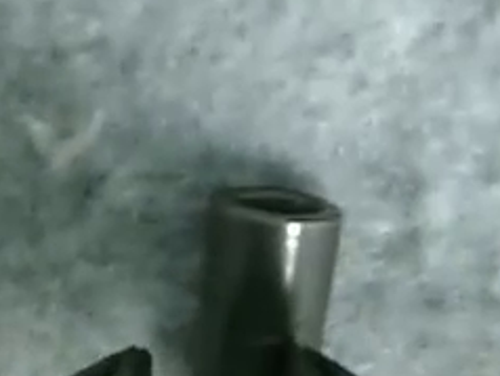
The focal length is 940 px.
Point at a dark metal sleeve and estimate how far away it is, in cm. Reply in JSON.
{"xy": [272, 248], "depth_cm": 11.8}
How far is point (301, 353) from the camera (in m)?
0.120
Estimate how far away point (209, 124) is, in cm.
13.5
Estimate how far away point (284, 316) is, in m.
0.120
